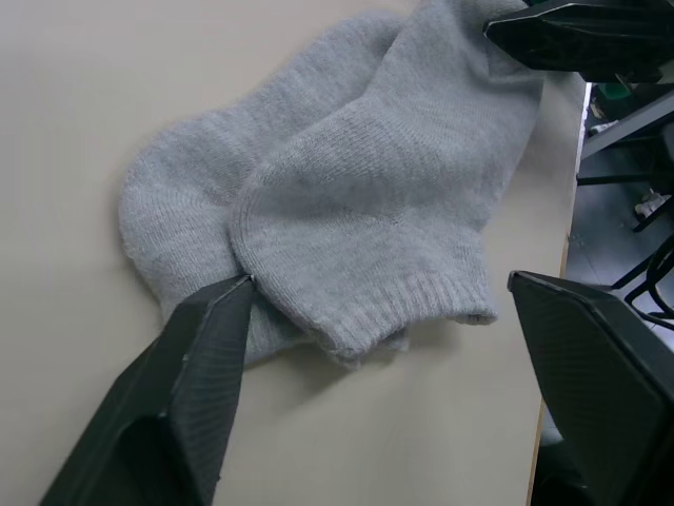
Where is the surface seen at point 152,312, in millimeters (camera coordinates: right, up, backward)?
(-42, -14, -95)

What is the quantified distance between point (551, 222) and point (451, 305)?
119mm

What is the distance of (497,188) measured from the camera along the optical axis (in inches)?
6.40

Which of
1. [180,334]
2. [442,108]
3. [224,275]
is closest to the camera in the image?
[180,334]

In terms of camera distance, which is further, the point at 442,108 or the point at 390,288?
the point at 442,108

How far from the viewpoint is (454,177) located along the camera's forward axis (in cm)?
13.8

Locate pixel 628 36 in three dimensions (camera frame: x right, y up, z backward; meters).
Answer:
(0.123, 0.091, -0.173)

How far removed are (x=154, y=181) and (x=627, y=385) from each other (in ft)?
0.338

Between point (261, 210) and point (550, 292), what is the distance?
68mm

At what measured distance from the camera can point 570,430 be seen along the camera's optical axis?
0.248 feet

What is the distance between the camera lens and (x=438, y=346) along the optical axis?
13.3cm

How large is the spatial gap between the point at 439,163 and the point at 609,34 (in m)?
0.112

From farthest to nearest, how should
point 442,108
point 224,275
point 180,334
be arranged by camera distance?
point 442,108
point 224,275
point 180,334

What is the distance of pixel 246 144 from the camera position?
11.5cm

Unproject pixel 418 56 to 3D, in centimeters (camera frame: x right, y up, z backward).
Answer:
(3.1, 7.4, -15.6)

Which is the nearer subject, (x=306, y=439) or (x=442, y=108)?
(x=306, y=439)

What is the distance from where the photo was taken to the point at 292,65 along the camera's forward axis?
5.36 inches

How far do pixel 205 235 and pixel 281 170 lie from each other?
25 mm

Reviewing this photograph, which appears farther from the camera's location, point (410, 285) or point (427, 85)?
point (427, 85)

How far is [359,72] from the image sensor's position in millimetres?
152

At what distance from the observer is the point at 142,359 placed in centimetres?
6.3

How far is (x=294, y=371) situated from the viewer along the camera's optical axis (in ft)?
0.346

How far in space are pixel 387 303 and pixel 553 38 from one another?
0.154 meters
